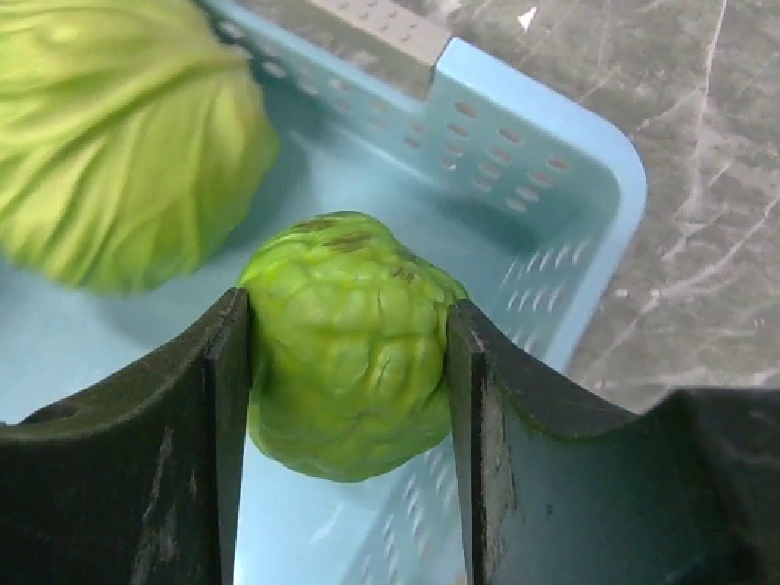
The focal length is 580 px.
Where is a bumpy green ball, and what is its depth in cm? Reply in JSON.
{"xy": [349, 382], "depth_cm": 13.0}
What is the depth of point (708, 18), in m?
0.24
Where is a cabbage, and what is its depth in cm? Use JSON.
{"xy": [93, 125], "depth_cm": 14.9}
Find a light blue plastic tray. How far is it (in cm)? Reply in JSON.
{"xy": [548, 170], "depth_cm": 16.2}
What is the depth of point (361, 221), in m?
0.16
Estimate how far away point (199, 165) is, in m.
0.17
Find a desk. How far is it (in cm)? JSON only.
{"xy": [724, 67], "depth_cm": 23.8}
